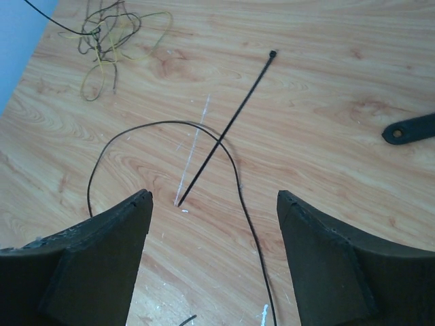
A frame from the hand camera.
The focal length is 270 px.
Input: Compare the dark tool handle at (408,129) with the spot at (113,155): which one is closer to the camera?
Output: the dark tool handle at (408,129)
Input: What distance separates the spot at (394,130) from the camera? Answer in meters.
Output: 0.274 m
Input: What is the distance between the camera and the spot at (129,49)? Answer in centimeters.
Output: 49.1 cm
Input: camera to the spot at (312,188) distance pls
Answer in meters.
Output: 0.298 m
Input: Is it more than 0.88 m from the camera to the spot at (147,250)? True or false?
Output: false
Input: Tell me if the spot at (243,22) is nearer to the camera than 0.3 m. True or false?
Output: false
